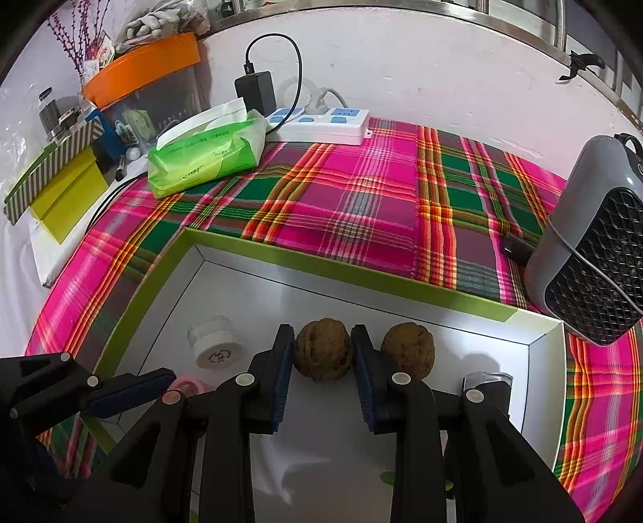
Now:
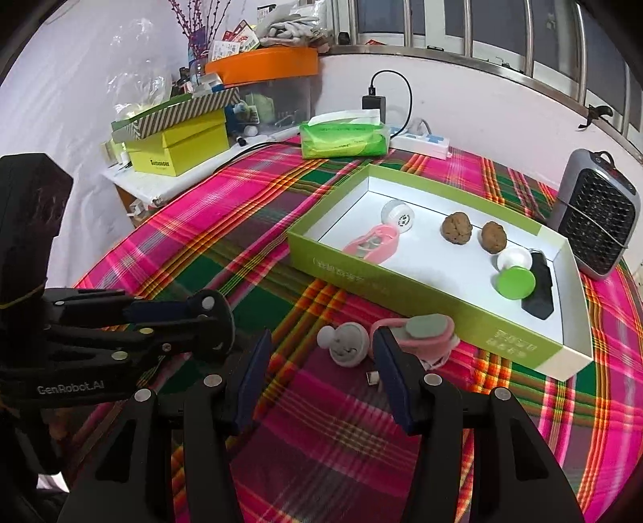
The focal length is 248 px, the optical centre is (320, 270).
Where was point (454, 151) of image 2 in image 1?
[378, 125]
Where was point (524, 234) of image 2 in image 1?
[481, 321]
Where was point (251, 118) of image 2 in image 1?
[131, 138]
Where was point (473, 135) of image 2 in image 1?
[407, 98]
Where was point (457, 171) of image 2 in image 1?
[376, 161]
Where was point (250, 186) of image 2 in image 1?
[99, 266]
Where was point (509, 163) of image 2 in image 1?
[462, 131]
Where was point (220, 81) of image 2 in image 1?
[94, 106]
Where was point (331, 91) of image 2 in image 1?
[221, 76]
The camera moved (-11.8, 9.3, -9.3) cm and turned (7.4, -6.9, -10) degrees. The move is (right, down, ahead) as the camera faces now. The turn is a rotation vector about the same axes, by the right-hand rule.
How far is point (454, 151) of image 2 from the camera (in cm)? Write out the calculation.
Match in image 1: (378, 125)
Lens distortion: too large to triangulate
Depth by eye ≈ 40.7 cm
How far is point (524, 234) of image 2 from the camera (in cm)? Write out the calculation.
Match in image 1: (481, 321)
Lens distortion: too large to triangulate
Depth by eye ≈ 18.8 cm
